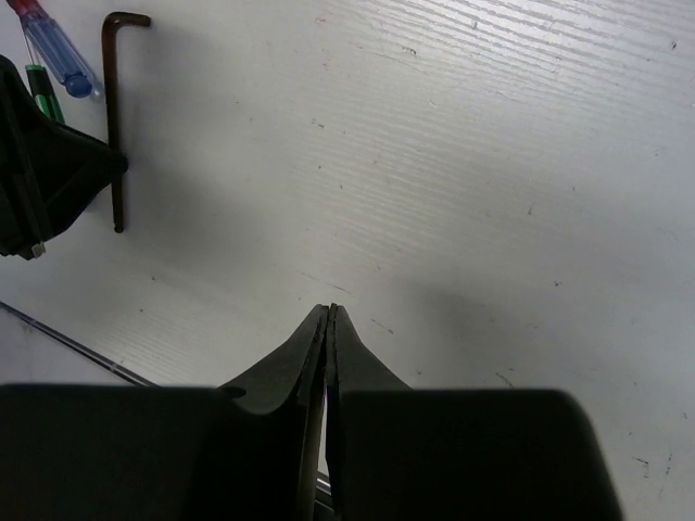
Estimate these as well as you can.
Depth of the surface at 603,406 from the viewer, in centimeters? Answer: 24 centimeters
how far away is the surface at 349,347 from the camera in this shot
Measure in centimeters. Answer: 10 centimeters
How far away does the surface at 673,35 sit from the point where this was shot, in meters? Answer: 0.17 meters
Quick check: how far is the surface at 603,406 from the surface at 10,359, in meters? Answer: 0.52 meters
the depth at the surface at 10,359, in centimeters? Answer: 42 centimeters
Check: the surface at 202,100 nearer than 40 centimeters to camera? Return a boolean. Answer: True
